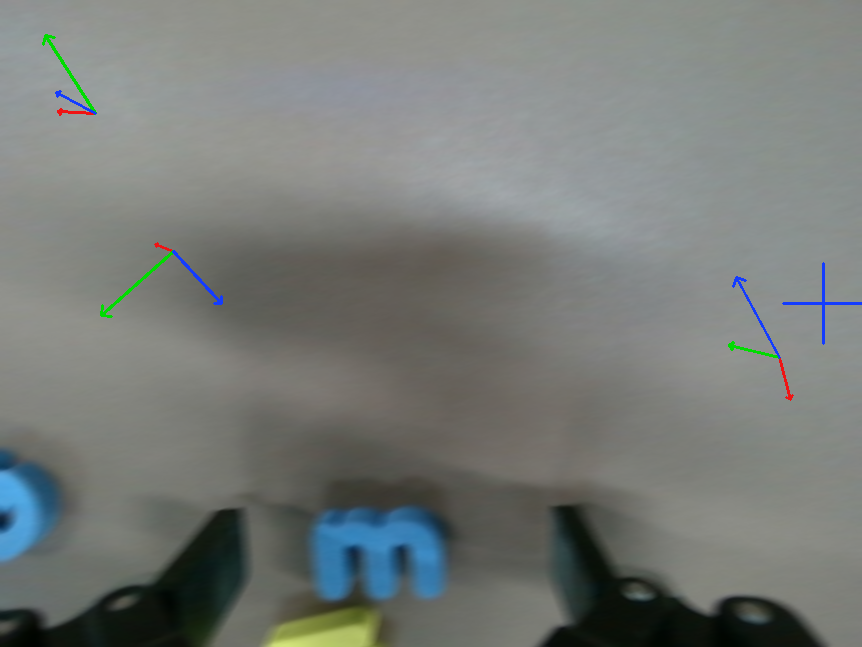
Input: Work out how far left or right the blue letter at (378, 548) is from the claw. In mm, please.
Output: left: 5
